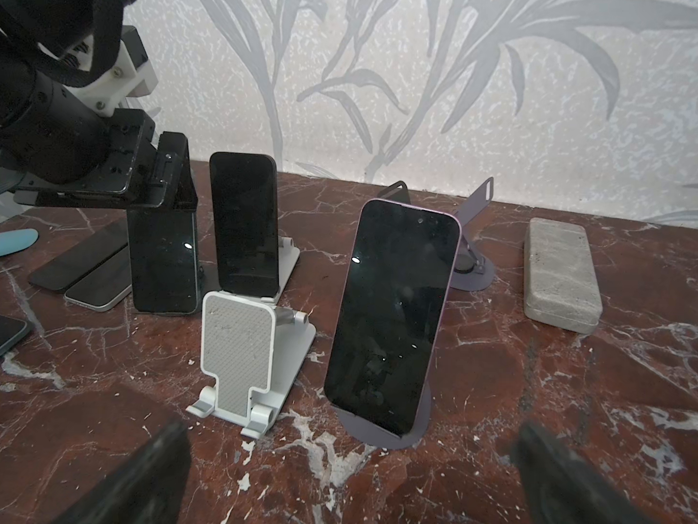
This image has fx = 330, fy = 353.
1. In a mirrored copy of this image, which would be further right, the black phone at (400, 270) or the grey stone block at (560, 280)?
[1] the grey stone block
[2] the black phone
2
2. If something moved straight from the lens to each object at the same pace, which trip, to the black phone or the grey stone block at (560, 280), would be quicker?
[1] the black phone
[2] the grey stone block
1
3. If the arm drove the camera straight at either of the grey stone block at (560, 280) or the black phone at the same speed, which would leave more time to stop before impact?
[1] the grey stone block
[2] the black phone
1
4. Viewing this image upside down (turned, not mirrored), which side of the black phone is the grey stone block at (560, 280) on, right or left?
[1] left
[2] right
1
